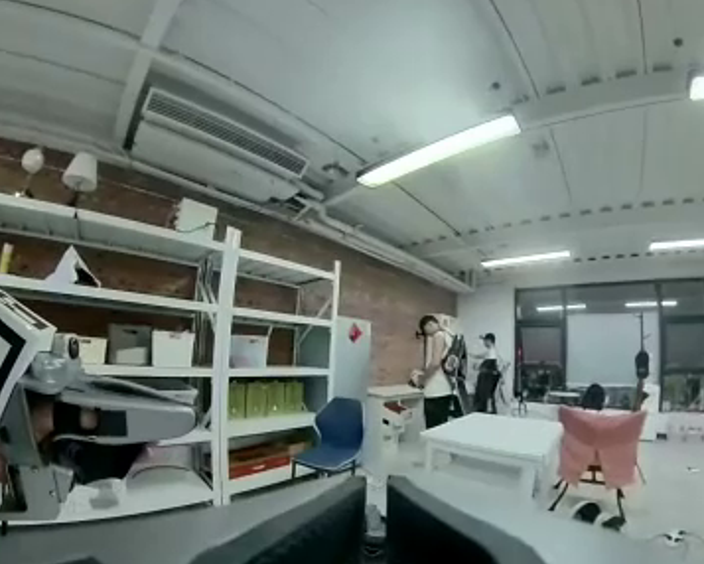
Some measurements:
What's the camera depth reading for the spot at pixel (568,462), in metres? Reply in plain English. 1.57 meters from the camera.
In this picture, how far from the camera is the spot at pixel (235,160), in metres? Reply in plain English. Around 2.23 meters.
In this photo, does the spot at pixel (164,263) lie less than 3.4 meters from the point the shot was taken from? yes
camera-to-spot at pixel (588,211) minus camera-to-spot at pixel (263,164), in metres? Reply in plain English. Looks like 0.47 meters.
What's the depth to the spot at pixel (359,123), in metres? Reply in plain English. 2.24 meters, roughly.
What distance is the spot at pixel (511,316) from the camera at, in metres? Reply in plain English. 5.04 meters.
